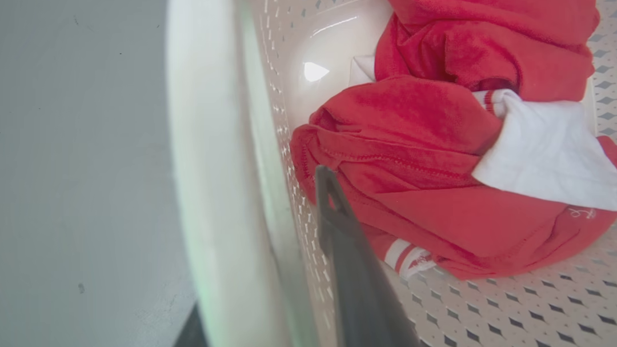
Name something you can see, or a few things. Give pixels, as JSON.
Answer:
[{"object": "white side handle", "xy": [209, 160]}]

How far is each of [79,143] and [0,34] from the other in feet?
0.757

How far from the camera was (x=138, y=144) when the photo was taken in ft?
1.349

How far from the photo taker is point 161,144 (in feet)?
1.355

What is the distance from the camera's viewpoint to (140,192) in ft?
1.344

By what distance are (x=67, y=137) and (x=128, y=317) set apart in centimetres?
28.2

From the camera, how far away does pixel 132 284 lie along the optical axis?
0.404 m

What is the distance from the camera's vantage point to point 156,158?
0.412 m

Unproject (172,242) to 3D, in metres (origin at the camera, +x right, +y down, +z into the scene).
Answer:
(-0.199, 0.100, 0.410)

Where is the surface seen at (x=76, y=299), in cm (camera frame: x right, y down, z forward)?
(-33.7, 18.4, 39.8)

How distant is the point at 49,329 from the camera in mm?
394

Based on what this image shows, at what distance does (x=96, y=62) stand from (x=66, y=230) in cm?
25.8

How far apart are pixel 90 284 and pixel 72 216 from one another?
0.337 ft

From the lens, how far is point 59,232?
400mm

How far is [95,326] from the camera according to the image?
15.69 inches
